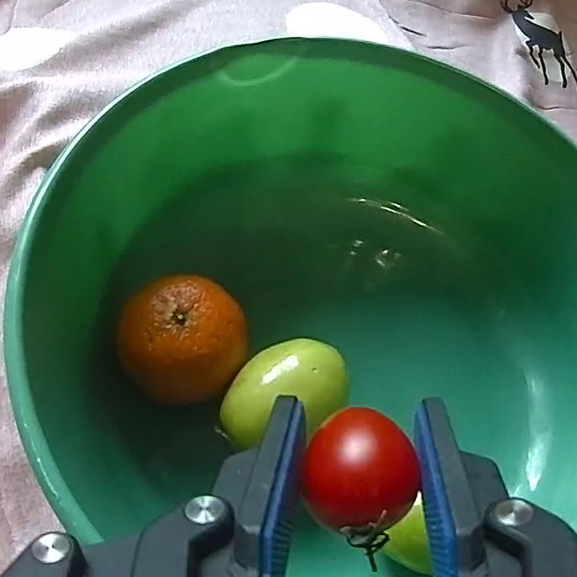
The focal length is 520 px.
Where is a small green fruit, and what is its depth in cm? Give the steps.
Location: (301, 366)
Edge pixels: (221, 405), (348, 375)
Size in pixels = √((348 − 221)² + (405 − 375)²) = 130 px
Real size ≈ 4.1 cm
Depth = focal length × real size ÷ size in pixels = 520 × 4.1 ÷ 130 = 16.4 cm
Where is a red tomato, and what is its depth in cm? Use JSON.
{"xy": [361, 469], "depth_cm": 9.7}
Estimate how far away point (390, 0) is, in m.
0.354
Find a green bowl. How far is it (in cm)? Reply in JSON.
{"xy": [385, 207], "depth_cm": 23.0}
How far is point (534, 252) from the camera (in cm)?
21.4
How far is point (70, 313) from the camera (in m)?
0.126
